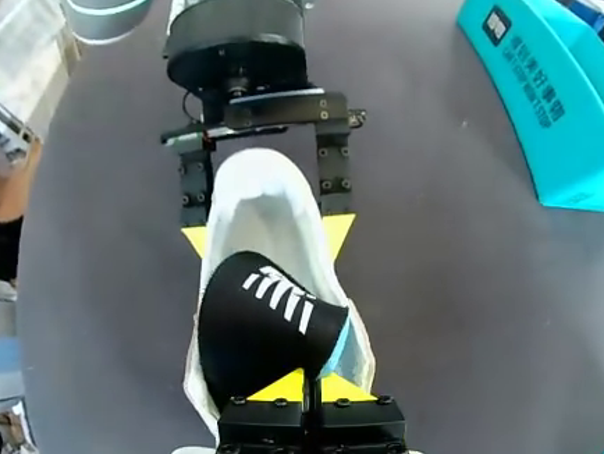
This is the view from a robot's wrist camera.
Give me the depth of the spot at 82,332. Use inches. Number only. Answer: 8.6
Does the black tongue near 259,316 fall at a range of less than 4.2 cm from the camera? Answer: nope
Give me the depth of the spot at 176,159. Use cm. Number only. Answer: 27.0
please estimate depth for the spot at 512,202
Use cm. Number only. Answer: 26.7
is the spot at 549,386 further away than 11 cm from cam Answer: yep
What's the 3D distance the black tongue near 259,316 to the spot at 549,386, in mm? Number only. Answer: 344
